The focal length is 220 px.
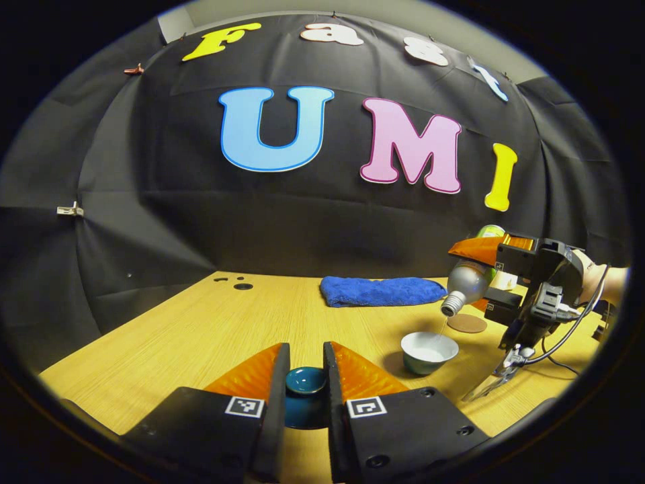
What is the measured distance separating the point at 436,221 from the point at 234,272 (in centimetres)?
71.6

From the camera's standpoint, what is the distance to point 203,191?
0.550 meters

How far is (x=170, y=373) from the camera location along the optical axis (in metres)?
0.168

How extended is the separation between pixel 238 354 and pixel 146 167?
2.184ft

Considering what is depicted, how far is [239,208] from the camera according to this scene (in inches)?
23.30

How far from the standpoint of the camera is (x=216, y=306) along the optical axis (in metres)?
0.410

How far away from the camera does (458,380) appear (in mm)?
186

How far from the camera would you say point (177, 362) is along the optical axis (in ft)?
0.638

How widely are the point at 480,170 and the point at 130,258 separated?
4.100 ft

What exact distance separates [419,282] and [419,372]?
434 mm

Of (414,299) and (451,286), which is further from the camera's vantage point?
(414,299)

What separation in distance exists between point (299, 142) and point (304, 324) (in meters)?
0.521

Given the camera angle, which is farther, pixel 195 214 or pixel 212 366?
pixel 195 214

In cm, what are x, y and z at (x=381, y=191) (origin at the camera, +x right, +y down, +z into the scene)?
(17.9, -17.1, 61.6)

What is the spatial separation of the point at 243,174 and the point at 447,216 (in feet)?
2.223

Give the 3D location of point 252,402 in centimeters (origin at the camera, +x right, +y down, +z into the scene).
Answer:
(-2.5, 7.1, 5.7)

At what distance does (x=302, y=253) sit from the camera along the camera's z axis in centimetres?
66.4

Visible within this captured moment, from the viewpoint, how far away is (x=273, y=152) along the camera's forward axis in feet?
1.764

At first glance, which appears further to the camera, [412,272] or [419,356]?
[412,272]

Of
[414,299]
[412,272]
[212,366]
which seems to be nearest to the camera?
[212,366]

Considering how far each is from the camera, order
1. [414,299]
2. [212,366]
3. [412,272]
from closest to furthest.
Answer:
[212,366] → [414,299] → [412,272]

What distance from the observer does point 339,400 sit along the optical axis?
2.69 inches

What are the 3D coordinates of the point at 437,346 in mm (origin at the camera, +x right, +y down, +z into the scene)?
(168, 167, 242)
